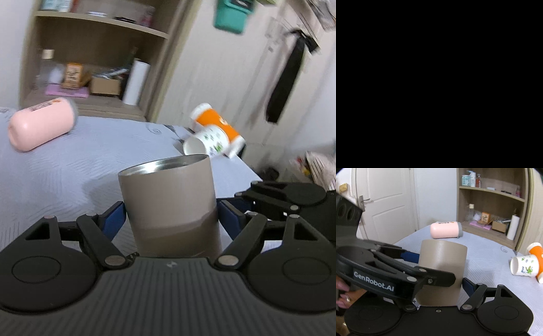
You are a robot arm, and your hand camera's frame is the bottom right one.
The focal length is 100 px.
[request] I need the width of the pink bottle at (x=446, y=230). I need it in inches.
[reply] 2.3 inches
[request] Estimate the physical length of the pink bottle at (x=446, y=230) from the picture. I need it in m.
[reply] 0.116 meters
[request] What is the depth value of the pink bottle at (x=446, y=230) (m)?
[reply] 0.332 meters
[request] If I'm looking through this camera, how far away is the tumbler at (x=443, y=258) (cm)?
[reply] 11.1 centimeters
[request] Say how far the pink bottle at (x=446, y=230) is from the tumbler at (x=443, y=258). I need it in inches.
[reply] 9.6 inches
